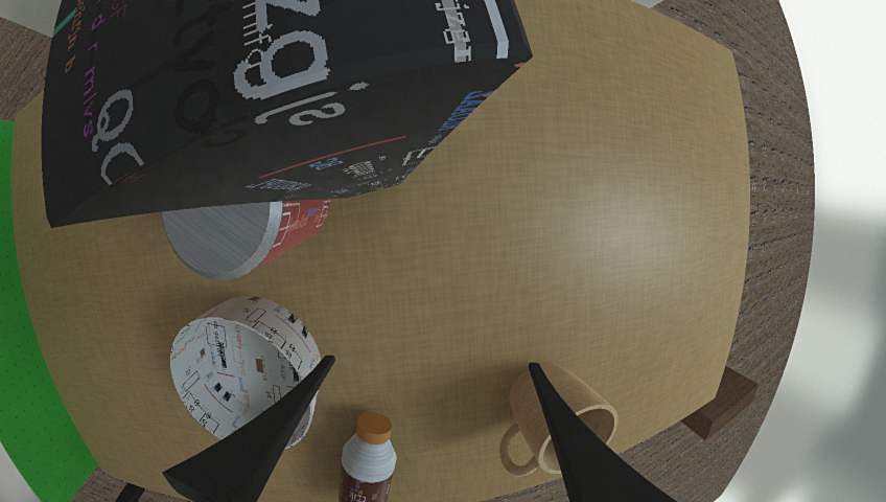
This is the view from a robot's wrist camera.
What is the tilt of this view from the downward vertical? 14°
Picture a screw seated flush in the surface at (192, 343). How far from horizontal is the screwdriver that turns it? 3°
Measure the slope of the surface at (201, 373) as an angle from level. 87°
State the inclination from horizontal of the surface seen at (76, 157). 0°
